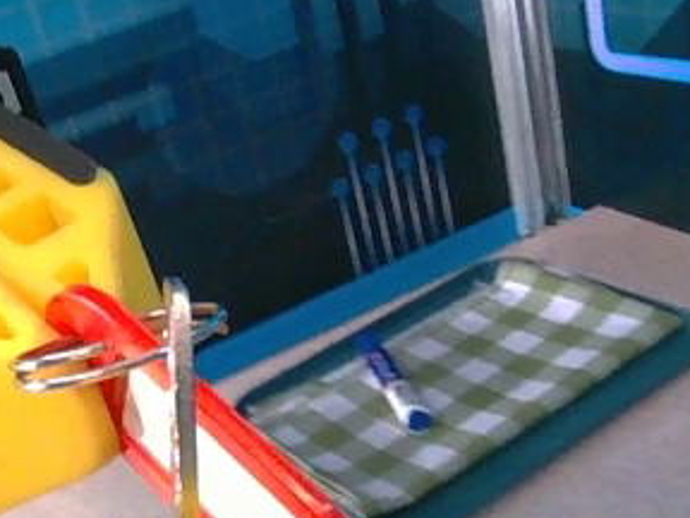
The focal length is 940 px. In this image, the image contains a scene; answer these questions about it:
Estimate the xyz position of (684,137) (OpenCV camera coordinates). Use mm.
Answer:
(278, -102, 836)

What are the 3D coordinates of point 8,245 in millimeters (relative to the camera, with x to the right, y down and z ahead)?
(-46, -2, 123)

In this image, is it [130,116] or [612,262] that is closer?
[130,116]

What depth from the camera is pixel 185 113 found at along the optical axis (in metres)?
0.788

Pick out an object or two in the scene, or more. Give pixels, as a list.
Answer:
- keyring [240, 466]

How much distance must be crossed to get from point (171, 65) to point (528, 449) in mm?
407

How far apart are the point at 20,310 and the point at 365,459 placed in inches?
22.09

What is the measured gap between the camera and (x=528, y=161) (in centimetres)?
97.2

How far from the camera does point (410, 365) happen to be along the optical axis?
2.460 ft

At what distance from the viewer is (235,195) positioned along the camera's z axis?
2.744ft

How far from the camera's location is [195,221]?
2.701 feet

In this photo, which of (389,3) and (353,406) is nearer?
(353,406)

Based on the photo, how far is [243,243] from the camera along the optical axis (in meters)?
0.855

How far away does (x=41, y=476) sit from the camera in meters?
0.110

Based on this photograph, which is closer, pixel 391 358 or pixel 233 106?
pixel 391 358

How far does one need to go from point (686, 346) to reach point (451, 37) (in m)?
0.364

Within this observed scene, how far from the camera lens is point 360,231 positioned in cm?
92.0

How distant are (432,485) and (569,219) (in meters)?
0.401
